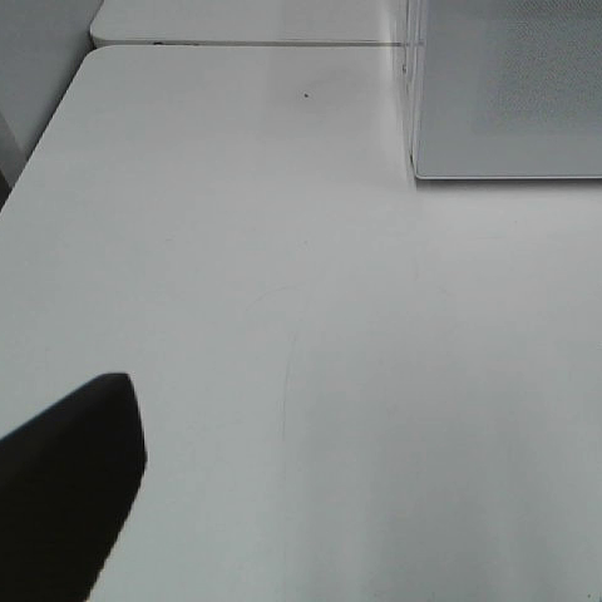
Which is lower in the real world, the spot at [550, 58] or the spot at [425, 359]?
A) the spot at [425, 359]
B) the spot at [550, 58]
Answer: A
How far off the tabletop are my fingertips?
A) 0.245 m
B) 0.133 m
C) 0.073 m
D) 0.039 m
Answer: A
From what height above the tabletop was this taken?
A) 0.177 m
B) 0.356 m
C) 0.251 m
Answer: B
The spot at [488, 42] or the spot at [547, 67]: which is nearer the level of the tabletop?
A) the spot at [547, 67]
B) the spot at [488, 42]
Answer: A
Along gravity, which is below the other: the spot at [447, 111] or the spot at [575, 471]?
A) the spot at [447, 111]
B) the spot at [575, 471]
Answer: B
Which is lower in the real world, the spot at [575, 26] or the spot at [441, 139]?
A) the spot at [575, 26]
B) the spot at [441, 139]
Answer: B
